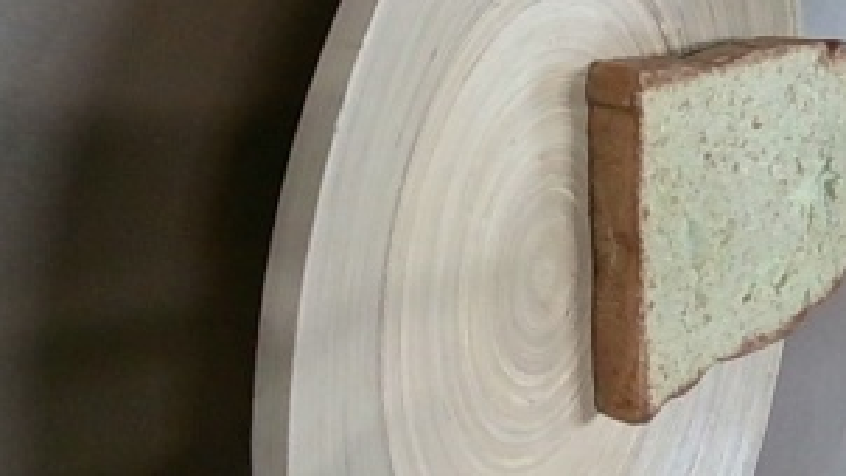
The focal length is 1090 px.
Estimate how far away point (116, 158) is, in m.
0.193
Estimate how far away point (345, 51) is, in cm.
18.9
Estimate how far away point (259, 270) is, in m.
0.230
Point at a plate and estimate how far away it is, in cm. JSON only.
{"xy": [483, 404], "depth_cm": 29.6}
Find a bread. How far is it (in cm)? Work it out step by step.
Position in the image: (735, 217)
Endpoints: (725, 44), (732, 360)
Span in pixels = √((732 − 725)² + (360 − 44)²) = 316 px
Real span ≈ 11.0 cm
Distance = focal length × real span / span in pixels = 1090 × 11.0 / 316 = 37.9 cm
